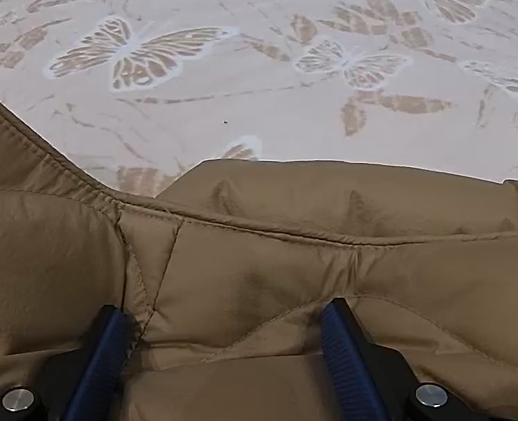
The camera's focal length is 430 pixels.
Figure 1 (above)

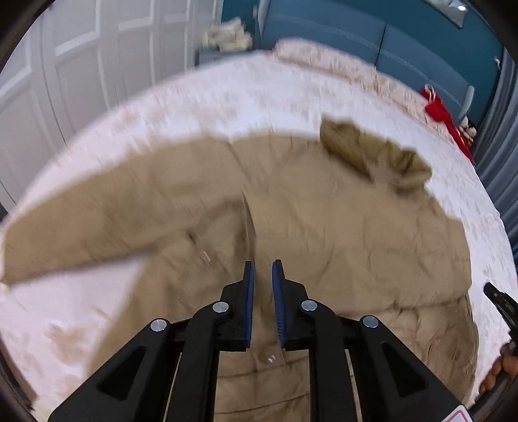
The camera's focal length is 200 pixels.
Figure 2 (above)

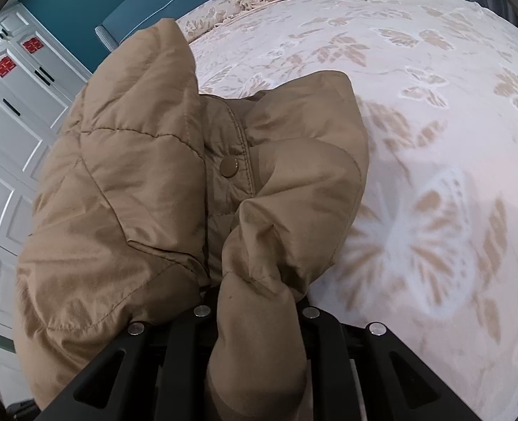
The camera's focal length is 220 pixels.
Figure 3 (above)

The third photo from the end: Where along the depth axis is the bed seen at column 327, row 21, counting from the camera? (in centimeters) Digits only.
29.5

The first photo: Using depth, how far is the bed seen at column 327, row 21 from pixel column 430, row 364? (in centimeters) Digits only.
26.5

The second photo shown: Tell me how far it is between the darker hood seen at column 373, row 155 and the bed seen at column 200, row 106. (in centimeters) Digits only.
38.5

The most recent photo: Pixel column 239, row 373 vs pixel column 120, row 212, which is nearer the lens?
pixel column 239, row 373

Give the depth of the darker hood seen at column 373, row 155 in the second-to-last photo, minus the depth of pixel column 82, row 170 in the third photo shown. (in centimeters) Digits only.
26.4

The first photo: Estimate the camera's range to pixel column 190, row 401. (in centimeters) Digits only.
9.8

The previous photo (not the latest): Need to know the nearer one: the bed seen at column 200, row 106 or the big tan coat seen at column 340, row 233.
big tan coat

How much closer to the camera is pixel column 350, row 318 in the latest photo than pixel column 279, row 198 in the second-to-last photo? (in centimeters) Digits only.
13.3

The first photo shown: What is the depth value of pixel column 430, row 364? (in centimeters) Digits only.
9.9

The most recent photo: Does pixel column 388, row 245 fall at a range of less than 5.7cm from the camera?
No.

